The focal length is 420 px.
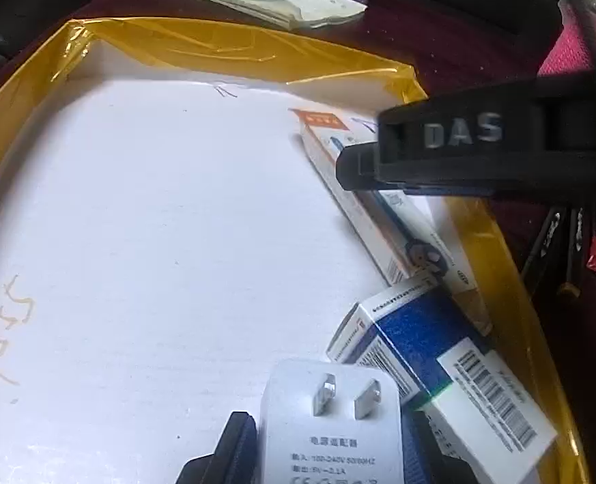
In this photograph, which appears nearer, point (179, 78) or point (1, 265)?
point (1, 265)

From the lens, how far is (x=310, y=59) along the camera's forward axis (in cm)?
24.5

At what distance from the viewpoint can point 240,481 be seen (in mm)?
85

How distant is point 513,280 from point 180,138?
16.7 cm

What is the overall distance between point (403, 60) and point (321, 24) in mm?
85

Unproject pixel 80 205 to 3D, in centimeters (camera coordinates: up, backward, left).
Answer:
(1.9, -16.3, 9.3)

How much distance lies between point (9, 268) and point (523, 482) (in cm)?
20.3

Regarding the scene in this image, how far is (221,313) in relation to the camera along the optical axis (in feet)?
0.480

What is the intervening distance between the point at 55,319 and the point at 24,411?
0.035 m

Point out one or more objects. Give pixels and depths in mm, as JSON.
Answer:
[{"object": "white charger", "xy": [330, 457], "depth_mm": 91}]

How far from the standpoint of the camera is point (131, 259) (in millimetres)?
152

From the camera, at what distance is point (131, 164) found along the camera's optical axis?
0.608ft

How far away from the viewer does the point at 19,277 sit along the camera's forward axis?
134 mm

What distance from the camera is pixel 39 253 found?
14.3 cm

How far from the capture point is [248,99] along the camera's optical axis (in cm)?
24.4

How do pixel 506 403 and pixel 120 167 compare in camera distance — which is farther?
pixel 120 167

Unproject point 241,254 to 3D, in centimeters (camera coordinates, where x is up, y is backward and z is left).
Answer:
(-0.5, -16.6, 2.2)

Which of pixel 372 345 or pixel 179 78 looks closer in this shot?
pixel 372 345
